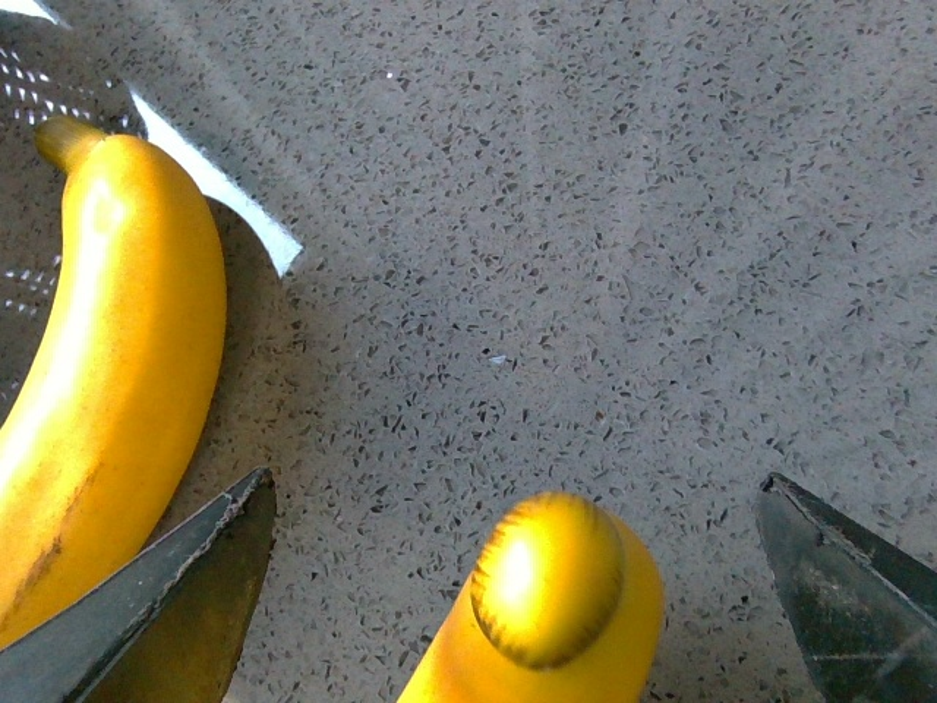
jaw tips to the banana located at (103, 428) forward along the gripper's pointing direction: 33 millimetres
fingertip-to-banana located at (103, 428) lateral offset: left 94 millimetres
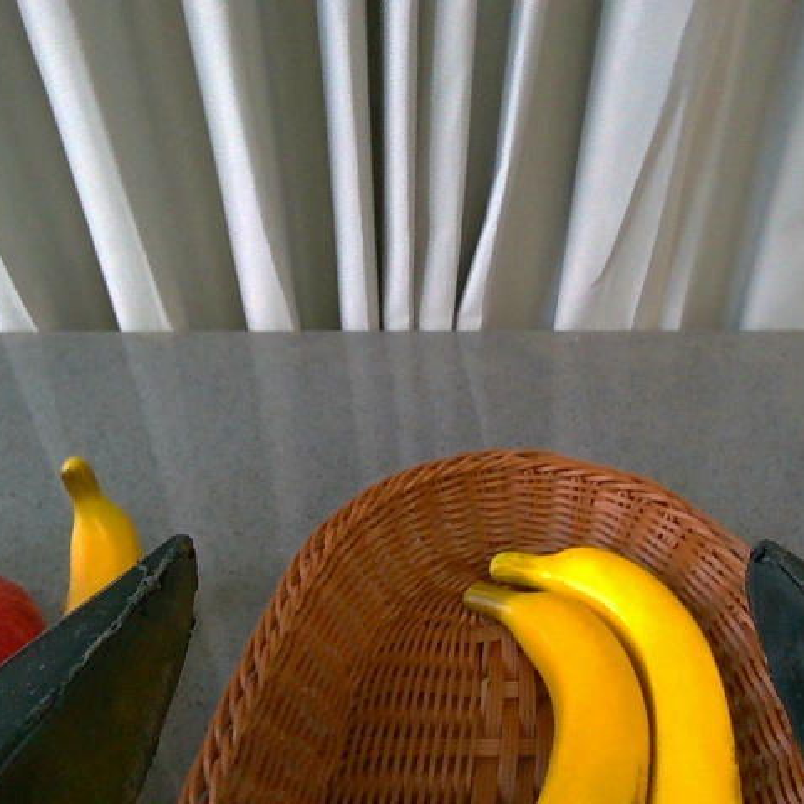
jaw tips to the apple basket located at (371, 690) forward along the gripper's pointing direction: 140 millimetres
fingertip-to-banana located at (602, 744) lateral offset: right 64 millimetres
